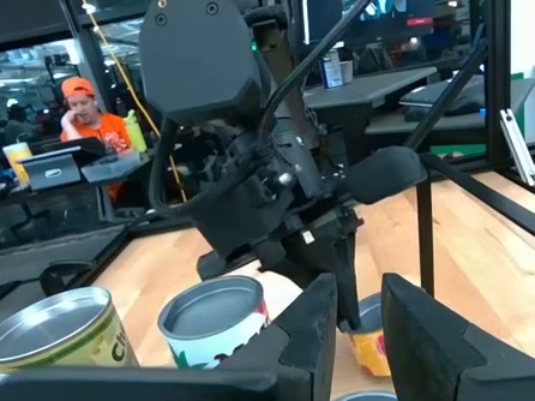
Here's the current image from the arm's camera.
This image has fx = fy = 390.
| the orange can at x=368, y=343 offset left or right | right 27mm |
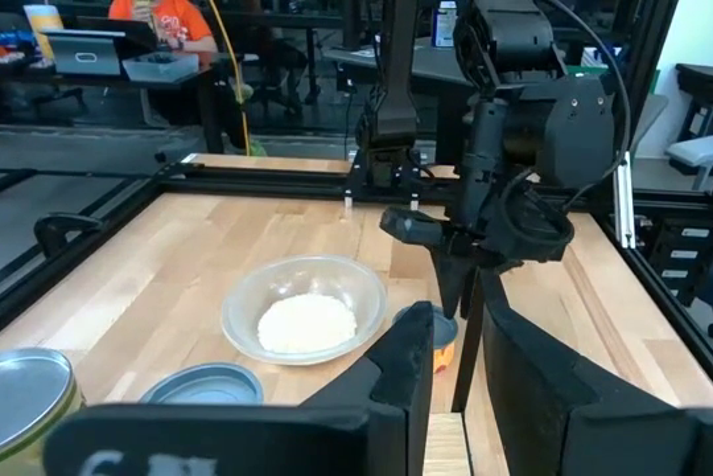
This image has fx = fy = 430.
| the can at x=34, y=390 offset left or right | left 200mm |
